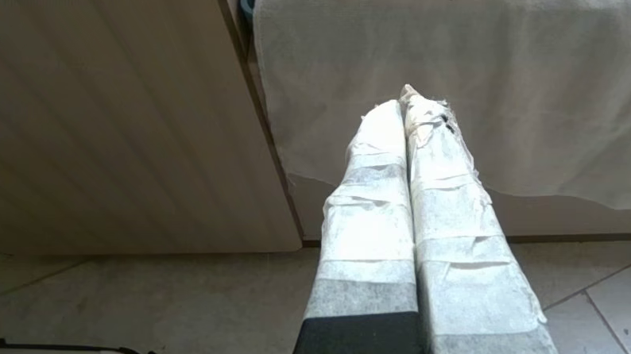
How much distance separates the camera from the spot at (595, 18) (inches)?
12.7 inches or so.

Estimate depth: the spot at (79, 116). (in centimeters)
Looks like 42.5 centimeters.

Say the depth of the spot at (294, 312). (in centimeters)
69.9 centimeters, roughly.

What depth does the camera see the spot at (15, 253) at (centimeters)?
It's roughly 72.9 centimeters from the lens.

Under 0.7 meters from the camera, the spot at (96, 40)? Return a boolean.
true

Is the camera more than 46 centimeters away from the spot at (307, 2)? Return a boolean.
false

